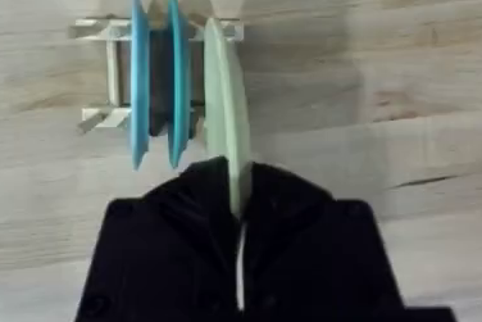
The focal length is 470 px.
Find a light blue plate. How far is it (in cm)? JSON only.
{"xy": [140, 49], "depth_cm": 26.8}
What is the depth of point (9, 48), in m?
0.368
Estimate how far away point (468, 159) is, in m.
0.405
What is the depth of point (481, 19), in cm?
37.8
